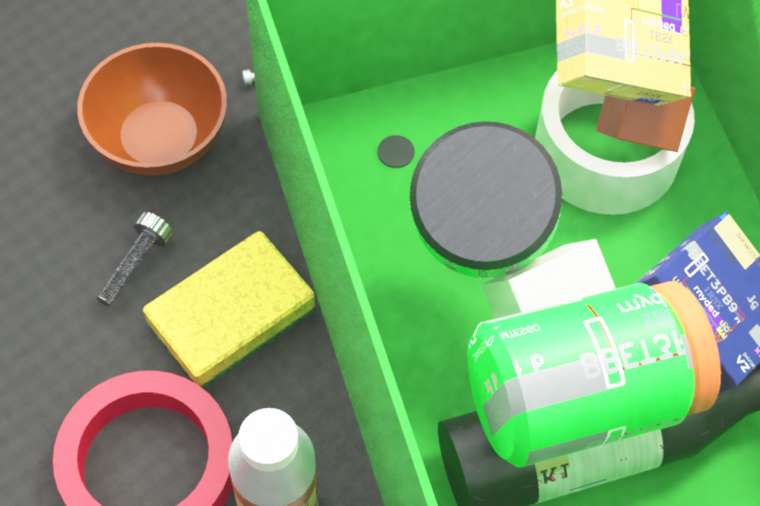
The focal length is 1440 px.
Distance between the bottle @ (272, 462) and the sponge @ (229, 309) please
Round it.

Close to 6 inches.

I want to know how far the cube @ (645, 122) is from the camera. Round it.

I'd say 35 inches.

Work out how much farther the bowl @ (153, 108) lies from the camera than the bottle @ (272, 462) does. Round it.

Around 9 inches, I think.

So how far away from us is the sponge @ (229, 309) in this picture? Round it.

Close to 35 inches.

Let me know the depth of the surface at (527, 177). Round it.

Estimated at 31 inches.

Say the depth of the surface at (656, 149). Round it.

That's 38 inches.

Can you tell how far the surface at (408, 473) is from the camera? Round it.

28 inches from the camera.

